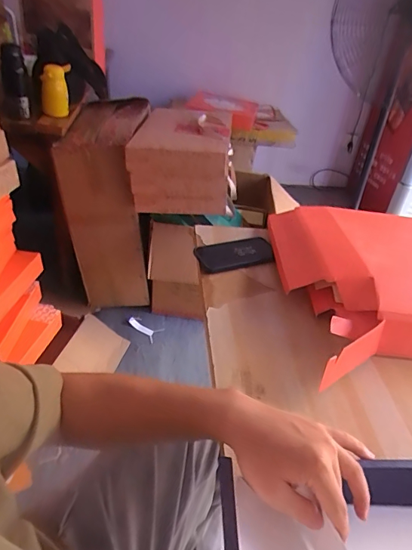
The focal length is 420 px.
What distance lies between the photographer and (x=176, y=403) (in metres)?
0.47

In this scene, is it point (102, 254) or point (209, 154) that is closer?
point (209, 154)

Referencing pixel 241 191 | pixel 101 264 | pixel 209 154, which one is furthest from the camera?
pixel 241 191

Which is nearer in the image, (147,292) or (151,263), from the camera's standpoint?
(151,263)

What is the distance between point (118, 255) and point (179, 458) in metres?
1.10

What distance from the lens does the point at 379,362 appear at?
674mm

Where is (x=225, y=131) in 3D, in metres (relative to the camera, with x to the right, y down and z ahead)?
(0.075, -0.536, 1.583)

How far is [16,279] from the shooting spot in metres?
1.35

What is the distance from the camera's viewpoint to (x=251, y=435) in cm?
42.0

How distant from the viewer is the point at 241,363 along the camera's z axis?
633mm

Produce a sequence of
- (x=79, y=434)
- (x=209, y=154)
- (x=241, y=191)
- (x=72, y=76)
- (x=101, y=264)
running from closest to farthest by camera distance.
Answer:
1. (x=79, y=434)
2. (x=209, y=154)
3. (x=72, y=76)
4. (x=101, y=264)
5. (x=241, y=191)

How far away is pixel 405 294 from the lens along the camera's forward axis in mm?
667

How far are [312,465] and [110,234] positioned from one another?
1.36m

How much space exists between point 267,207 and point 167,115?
0.61 meters

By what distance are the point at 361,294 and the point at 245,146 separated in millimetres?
2081

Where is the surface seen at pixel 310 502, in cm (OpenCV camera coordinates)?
(10.0, 21.9, 40.8)

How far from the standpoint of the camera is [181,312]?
1810 mm

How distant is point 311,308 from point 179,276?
89.1 centimetres

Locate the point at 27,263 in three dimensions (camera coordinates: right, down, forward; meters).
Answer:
(-0.586, -0.038, 1.394)

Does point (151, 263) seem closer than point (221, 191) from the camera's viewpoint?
No

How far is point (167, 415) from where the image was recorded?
0.46m

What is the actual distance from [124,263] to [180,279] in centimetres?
27.7

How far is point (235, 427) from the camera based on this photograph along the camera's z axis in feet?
1.41
